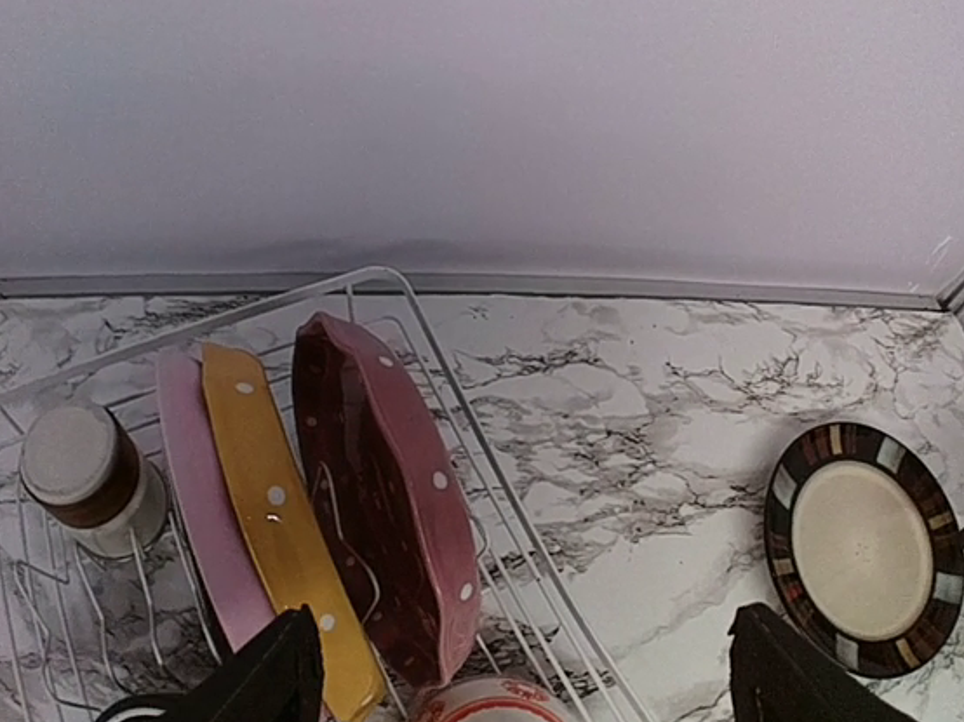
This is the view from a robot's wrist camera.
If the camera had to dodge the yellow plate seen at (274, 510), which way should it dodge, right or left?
right
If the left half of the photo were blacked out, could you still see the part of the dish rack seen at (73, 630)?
no
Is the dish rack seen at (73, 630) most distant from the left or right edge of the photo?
right
